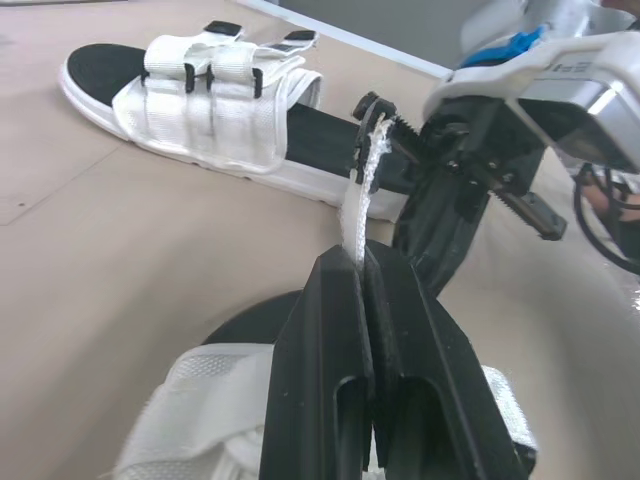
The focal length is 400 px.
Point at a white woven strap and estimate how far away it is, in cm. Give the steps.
Position in the image: (223, 120)
Endpoints: (215, 45), (219, 168)
Size in pixels = √((219 − 215)² + (168 − 45)²) = 123 px
Real size ≈ 6.9 cm
Depth = focal length × real size ÷ size in pixels = 400 × 6.9 ÷ 123 = 22.4 cm
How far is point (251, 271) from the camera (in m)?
0.197
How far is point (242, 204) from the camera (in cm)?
23.4
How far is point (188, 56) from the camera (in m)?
0.219
